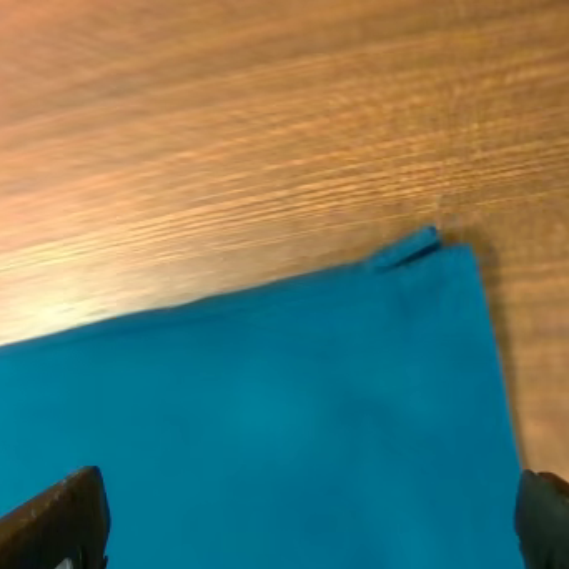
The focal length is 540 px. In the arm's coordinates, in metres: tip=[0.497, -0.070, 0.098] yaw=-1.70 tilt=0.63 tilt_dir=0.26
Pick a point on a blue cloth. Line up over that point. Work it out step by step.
Blue cloth: pixel (283, 408)
Spot straight below the gripper: (403, 434)
Gap right in the image ≈ -0.047 m
Gap up in the image ≈ 0.008 m
Image right, in the arm's axes = (cos(yaw), sin(yaw)) = (cos(-1.70), sin(-1.70)) = (-0.129, -0.992)
Image up, in the arm's axes = (-sin(yaw), cos(yaw)) = (0.992, -0.129)
Move = gap right × image right + gap up × image up = -0.047 × (-0.129, -0.992) + 0.008 × (0.992, -0.129) = (0.014, 0.046) m
New position = tip + move = (0.497, -0.070) + (0.014, 0.046) = (0.511, -0.024) m
Length of the move = √(0.014² + 0.046²) = 0.048 m
Lined up already (within 0.02 m)? 0.048 ≥ 0.02, so no
